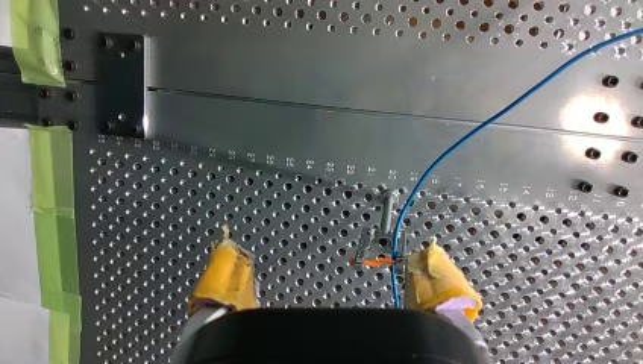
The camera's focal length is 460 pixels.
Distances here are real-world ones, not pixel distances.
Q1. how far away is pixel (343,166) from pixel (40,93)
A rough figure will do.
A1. Approx. 32cm.

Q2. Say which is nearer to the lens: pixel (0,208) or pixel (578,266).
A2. Pixel (578,266).

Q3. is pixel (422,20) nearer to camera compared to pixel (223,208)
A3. Yes.

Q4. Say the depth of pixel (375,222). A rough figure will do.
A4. Approx. 44cm.

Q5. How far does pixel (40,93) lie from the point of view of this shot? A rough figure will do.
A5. Approx. 47cm.

